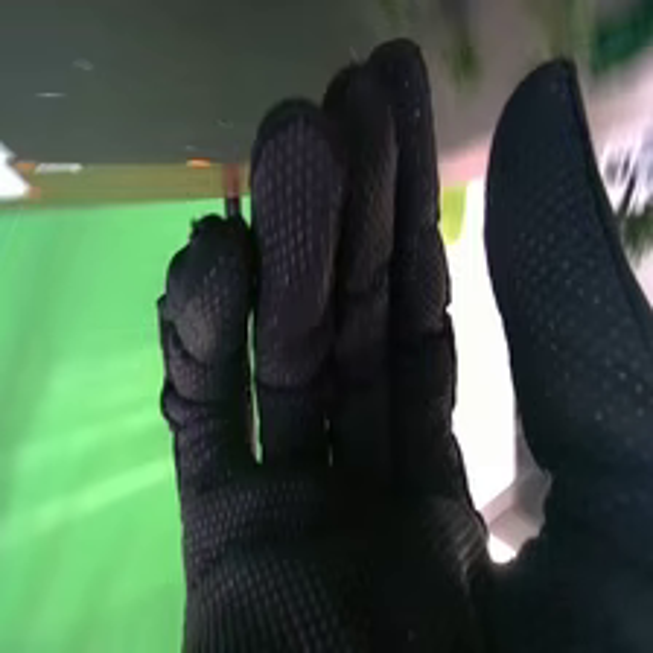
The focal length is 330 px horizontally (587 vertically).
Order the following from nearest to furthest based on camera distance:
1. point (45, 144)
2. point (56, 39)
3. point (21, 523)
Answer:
point (56, 39) < point (45, 144) < point (21, 523)

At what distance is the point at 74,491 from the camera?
2.975 ft

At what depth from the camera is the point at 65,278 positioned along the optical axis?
92.5 cm

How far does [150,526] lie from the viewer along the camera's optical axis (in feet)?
3.259

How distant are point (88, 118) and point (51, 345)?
996 mm

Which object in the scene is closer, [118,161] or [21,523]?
[118,161]

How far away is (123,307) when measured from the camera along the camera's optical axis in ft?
3.177

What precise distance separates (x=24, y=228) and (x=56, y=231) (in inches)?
2.97

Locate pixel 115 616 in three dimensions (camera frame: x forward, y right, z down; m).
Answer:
(0.938, -0.617, 0.474)

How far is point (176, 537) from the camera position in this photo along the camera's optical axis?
103.5 cm

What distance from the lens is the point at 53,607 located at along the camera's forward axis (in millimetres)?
877

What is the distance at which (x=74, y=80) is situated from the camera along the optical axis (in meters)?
0.138

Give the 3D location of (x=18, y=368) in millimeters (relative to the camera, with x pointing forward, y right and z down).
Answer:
(883, -839, 68)

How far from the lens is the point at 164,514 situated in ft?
3.342

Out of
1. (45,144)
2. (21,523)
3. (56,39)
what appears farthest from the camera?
(21,523)

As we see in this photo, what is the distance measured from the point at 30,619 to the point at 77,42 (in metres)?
1.121

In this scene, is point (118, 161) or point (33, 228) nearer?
point (118, 161)

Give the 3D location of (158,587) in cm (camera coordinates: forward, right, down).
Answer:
(99.8, -52.2, 45.3)

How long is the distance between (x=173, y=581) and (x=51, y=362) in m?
0.499

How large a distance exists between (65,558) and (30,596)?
3.20 inches

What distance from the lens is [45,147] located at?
177 millimetres

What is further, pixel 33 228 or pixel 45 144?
pixel 33 228

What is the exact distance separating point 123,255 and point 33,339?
0.258 m
